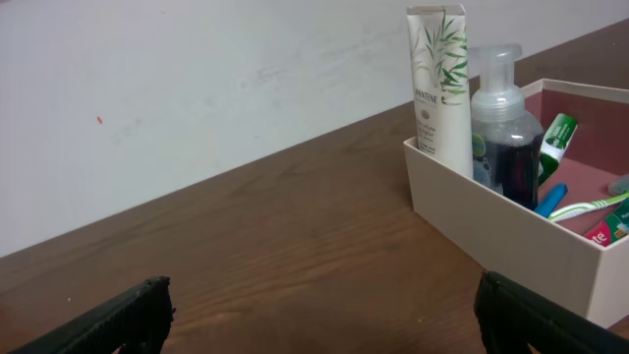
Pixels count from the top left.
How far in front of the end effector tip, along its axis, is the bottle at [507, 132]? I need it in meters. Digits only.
0.188
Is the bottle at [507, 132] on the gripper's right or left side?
right
